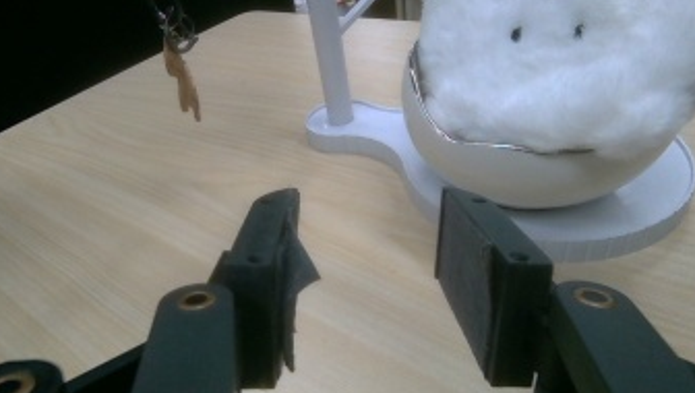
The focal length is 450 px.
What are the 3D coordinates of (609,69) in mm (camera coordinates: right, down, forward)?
(98, -48, 172)

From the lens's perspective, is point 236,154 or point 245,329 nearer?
point 245,329

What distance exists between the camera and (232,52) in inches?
21.17

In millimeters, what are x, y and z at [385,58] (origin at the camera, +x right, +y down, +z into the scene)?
(38, -139, 454)

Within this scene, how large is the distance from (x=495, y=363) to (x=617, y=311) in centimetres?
2.2

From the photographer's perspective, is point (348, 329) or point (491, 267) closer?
point (491, 267)

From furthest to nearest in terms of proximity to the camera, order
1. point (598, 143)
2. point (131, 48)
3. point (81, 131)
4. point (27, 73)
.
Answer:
point (131, 48)
point (27, 73)
point (81, 131)
point (598, 143)

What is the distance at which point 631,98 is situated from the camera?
0.161 metres

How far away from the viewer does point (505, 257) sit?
7.4 centimetres

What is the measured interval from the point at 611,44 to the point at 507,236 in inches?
5.44

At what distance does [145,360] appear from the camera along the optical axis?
5.5 centimetres

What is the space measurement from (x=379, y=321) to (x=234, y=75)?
1.153 ft

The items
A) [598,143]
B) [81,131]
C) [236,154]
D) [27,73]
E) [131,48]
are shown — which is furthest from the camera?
[131,48]

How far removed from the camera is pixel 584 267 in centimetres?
23.0

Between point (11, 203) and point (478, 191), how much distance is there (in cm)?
35.7

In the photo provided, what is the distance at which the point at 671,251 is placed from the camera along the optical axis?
0.231m

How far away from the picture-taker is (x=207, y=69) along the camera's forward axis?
0.507 meters

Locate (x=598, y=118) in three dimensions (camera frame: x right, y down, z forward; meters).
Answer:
(0.092, -0.029, 0.168)

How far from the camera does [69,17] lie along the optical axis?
89.3 cm

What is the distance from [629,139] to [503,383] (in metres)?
0.121

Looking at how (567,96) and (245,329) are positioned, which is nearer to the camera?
(245,329)

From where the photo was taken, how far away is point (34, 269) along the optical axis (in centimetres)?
28.6

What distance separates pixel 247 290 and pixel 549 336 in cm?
4.9
